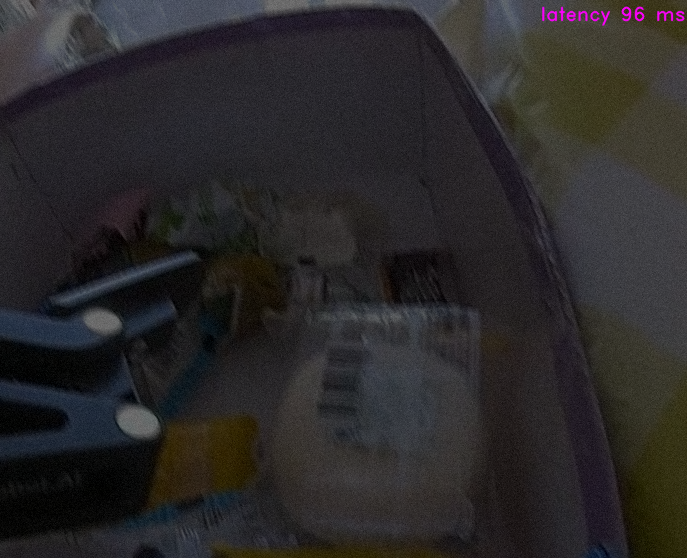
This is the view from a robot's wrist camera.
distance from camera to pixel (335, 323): 18.5 cm.
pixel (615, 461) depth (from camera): 12.1 cm.
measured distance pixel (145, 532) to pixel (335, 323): 10.0 cm.
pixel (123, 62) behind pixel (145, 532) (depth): 11.2 cm.
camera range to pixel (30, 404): 8.2 cm.
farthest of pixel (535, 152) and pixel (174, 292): Pixel (535, 152).
